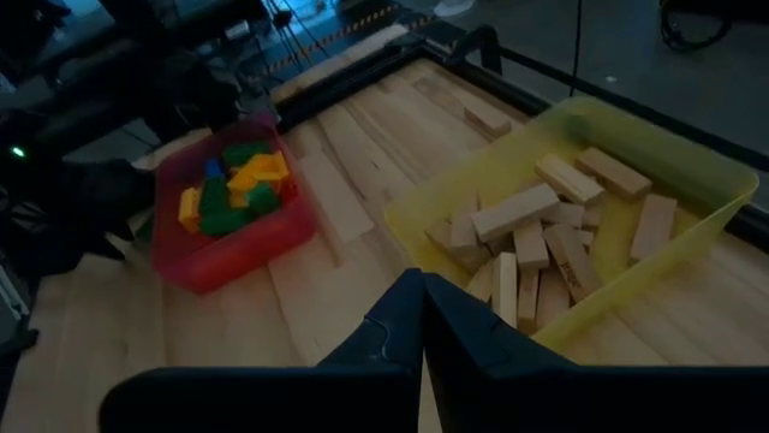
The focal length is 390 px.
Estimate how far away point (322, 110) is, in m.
0.680
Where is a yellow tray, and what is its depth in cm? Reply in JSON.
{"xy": [711, 184], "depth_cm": 32.5}
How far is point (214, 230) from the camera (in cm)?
48.5
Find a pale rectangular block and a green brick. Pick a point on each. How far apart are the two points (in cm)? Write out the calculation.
Pale rectangular block: at (567, 179), depth ≈ 38.7 cm
Green brick: at (236, 155), depth ≈ 55.7 cm
Gap in the image plane ≈ 39.9 cm
Depth gap = 55.7 - 38.7 = 17.0 cm
Total distance = √(gap in the image plane² + depth gap²) = √(39.9² + 17.0²) = 43.4 cm
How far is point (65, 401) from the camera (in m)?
0.424
